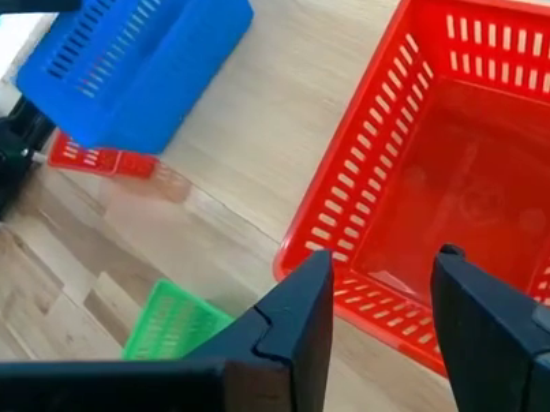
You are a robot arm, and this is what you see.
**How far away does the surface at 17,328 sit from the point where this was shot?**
59.0 cm

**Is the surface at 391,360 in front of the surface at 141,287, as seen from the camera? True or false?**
true

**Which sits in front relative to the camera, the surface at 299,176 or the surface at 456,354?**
the surface at 456,354

